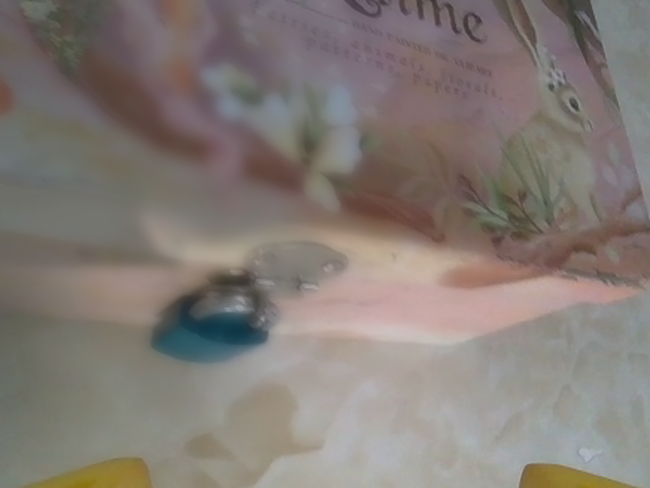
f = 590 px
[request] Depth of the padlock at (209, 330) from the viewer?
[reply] Approximately 14.3 centimeters.
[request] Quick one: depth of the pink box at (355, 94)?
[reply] Approximately 13.5 centimeters.
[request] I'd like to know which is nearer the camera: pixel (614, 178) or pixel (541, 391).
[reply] Pixel (614, 178).
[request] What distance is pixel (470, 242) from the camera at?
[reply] Approximately 13.6 centimeters.
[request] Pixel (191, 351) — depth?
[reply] Approximately 15.9 centimeters.
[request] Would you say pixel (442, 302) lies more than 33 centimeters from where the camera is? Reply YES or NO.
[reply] NO.
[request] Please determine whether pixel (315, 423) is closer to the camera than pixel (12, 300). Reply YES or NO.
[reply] NO.
